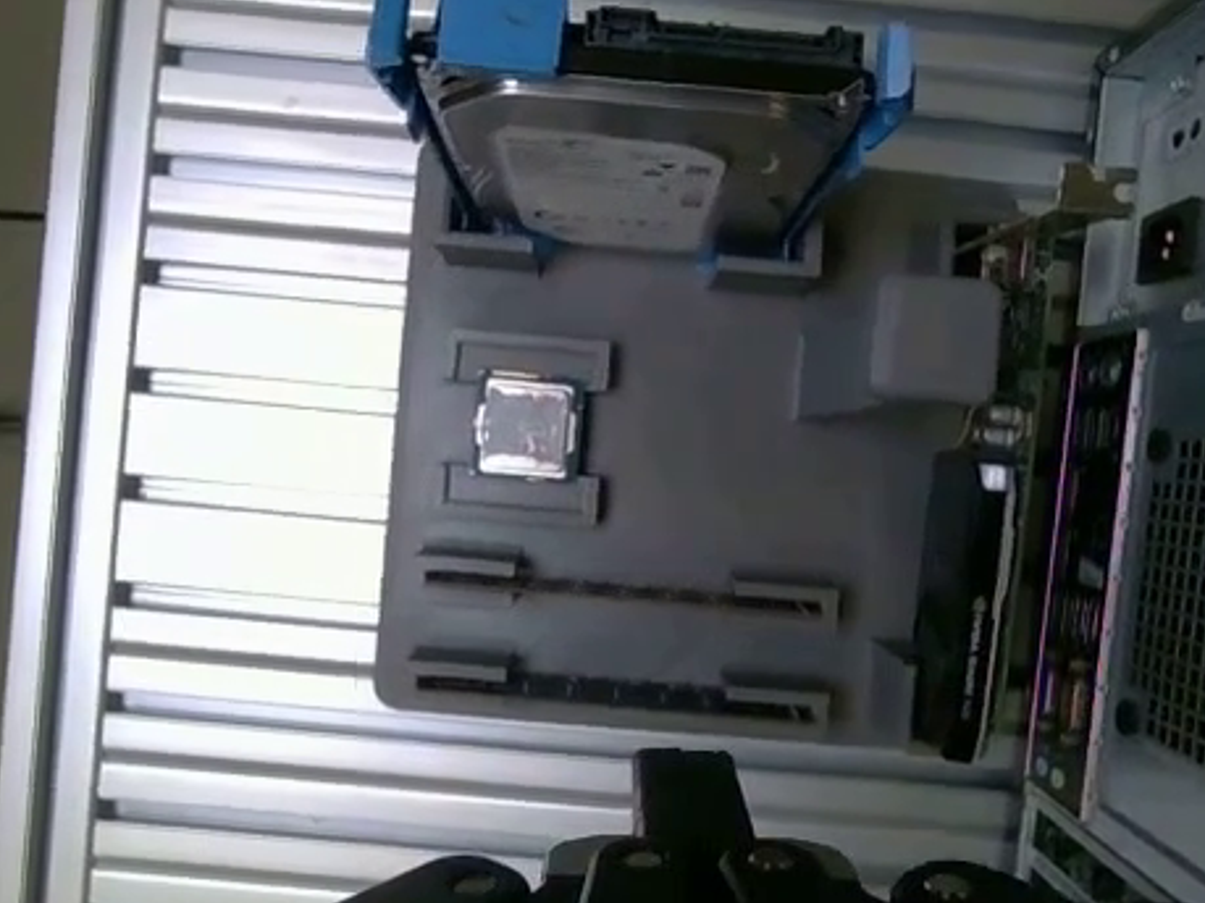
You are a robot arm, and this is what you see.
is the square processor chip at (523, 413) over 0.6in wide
Yes
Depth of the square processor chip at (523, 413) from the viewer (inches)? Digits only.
14.1
